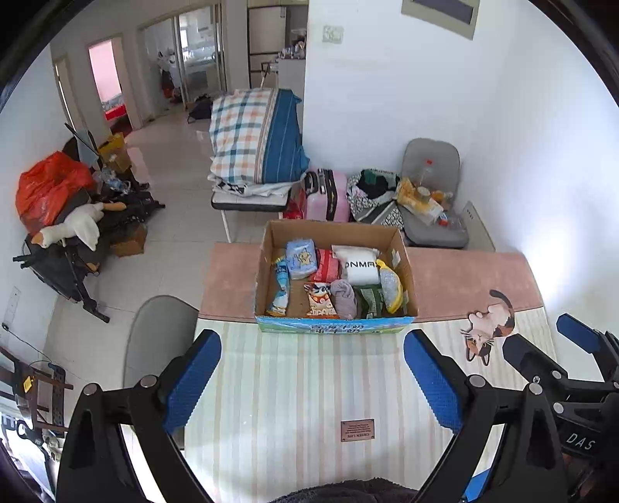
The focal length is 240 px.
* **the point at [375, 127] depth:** 1097 millimetres
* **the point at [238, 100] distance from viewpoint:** 1063 millimetres
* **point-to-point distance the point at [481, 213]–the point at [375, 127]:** 757 millimetres
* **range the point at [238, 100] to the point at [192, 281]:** 1146 millimetres
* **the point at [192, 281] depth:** 1414 millimetres
